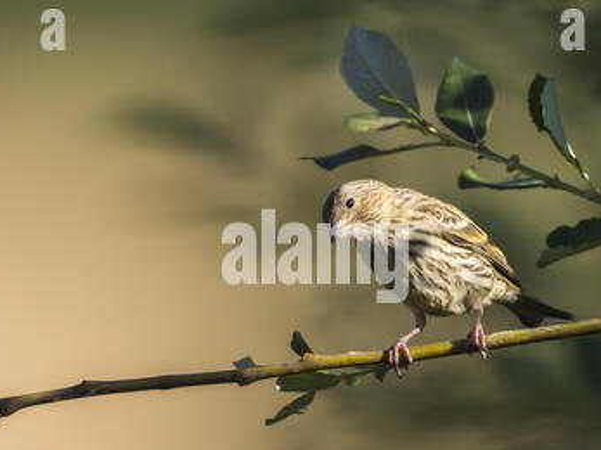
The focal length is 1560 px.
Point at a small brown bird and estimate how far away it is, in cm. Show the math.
Position in the image: (435, 258)
Edge pixels: (338, 187), (536, 326)
Size in the image = sqrt((536 - 338)^2 + (326 - 187)^2) = 242 px
True size ≈ 9.7 cm
Distance from the camera = focal length * true size / size in the image = 1560 * 9.7 / 242 = 62.5 cm
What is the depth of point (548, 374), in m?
0.487
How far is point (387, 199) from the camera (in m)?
0.629
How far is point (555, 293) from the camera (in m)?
0.516
